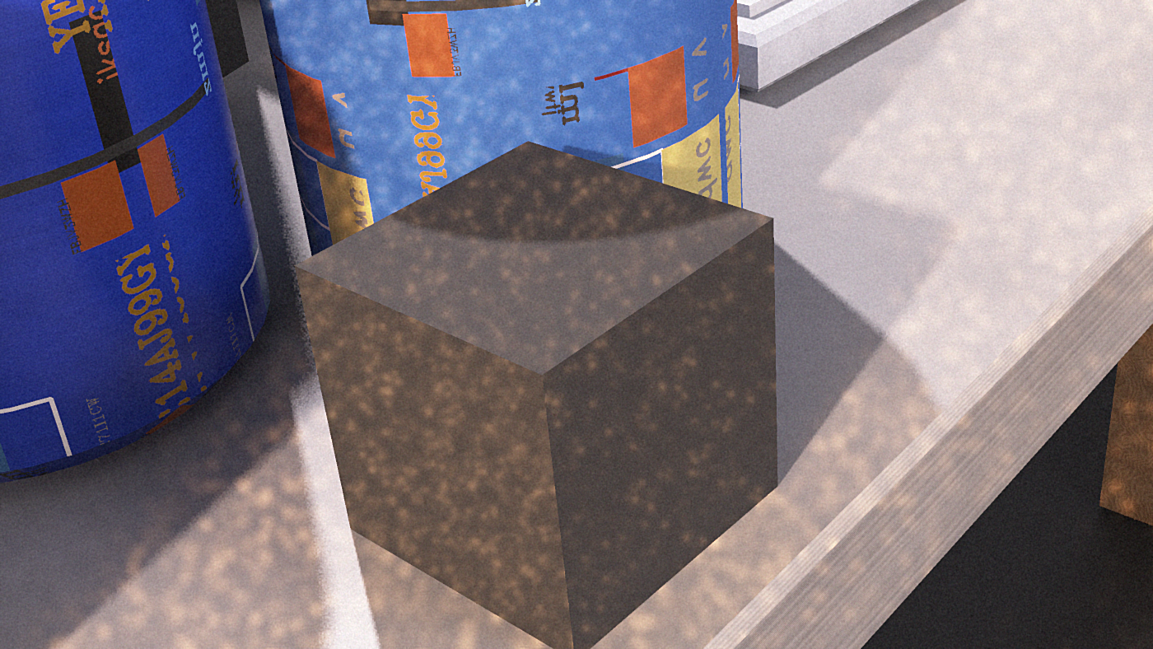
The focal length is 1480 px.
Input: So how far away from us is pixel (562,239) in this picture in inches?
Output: Estimated at 7.7 inches.
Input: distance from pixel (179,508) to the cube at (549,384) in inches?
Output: roughly 3.3 inches
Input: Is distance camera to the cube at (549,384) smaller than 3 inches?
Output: no
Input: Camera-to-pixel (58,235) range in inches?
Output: Roughly 8.4 inches.
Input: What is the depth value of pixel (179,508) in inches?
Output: 8.9 inches from the camera.
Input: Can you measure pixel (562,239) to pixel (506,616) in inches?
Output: About 2.0 inches apart.
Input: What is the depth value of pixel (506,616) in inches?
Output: The depth is 7.8 inches.
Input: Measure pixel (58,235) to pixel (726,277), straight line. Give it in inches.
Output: It's about 3.8 inches.
